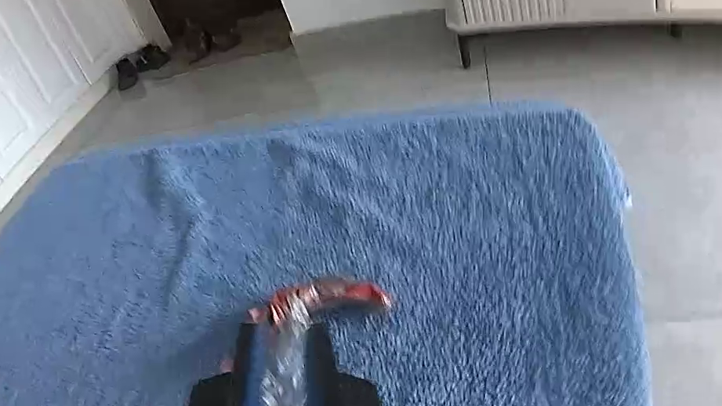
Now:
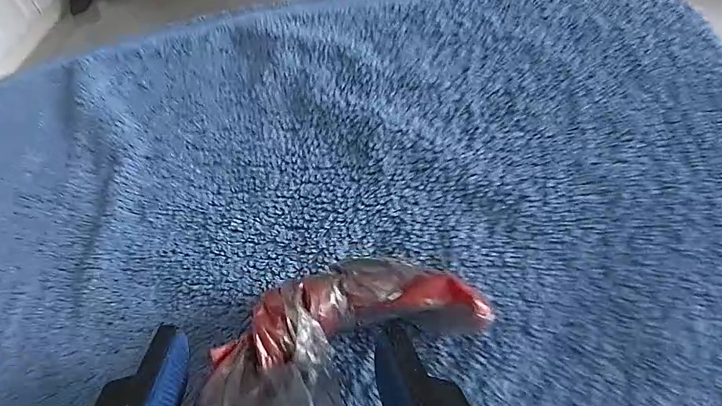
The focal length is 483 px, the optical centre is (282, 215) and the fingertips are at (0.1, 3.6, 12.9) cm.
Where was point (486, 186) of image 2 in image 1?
[404, 243]
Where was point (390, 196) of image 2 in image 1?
[351, 248]
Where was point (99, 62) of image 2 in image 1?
[173, 154]
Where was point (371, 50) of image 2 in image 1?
[353, 160]
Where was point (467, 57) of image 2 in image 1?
[410, 165]
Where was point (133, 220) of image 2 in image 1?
[202, 258]
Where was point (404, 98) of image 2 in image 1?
[368, 191]
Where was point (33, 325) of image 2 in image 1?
[132, 318]
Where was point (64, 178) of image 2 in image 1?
[153, 232]
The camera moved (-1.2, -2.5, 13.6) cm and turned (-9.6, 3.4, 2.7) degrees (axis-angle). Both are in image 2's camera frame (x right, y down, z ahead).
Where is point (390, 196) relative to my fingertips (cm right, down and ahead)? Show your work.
Same point in image 1: (351, 248)
Lens distortion: small
Without the rotation = (351, 248) rotated by (9.6, -3.4, -2.7) degrees = (322, 164)
Parallax in x = 322 - 390 = -68 px
Pixels from centre = 322 - 282 = 40 px
Depth = (focal length * move right - pixels from centre * move ahead) / parallax = (483 * (-1.2) - 40 * 13.6) / (-68) = (-579.6 - 544) / (-68) = -1123.6 / (-68) = 16.5 cm
Right of the camera = (x - centre x) * depth / focal length = (390 - 282) * 16.5 / 483 = 3.7 cm
Down from the camera = (y - centre y) * depth / focal length = (196 - 215) * 16.5 / 483 = -0.6 cm
From the fingertips = (right, down, depth) - fingertips = (3.7, -0.6, 16.5) - (0.1, 3.6, 12.9) = (3.6, -4.2, 3.6) cm
Between the fingers? no
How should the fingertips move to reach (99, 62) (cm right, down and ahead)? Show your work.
Same point in image 1: (173, 154)
Lens distortion: too large to triangulate
Estimated depth ~ 30.3 cm
Right of the camera ~ -12.5 cm
Down from the camera ~ -10.5 cm
From the fingertips = (right, down, depth) - fingertips = (-12.5, -10.5, 30.3) - (0.1, 3.6, 12.9) = (-12.6, -14.1, 17.4) cm
Between the fingers? no
